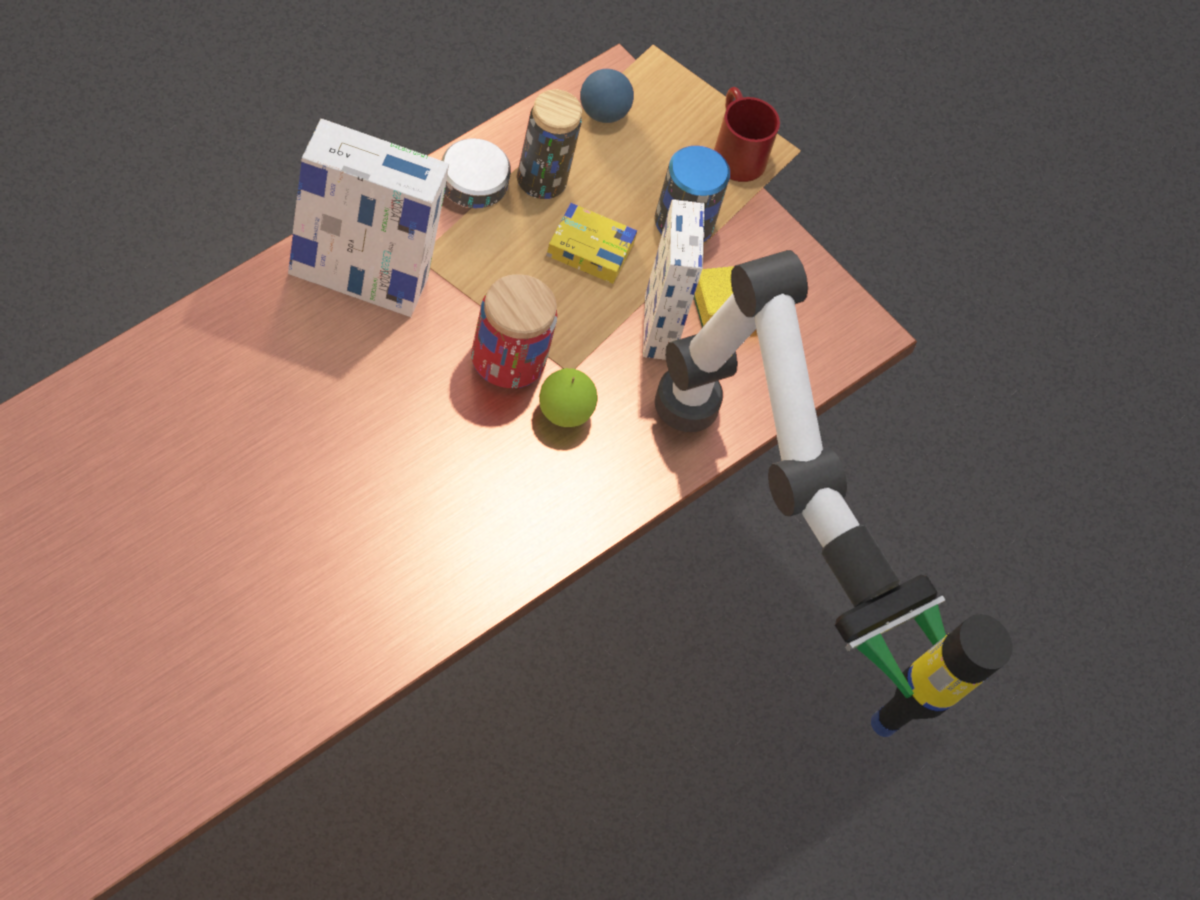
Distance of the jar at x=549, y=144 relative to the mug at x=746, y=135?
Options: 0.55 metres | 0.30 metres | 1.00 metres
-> 0.30 metres
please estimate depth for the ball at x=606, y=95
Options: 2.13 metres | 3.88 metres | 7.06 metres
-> 3.88 metres
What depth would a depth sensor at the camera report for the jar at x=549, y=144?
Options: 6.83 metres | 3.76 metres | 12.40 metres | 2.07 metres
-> 3.76 metres
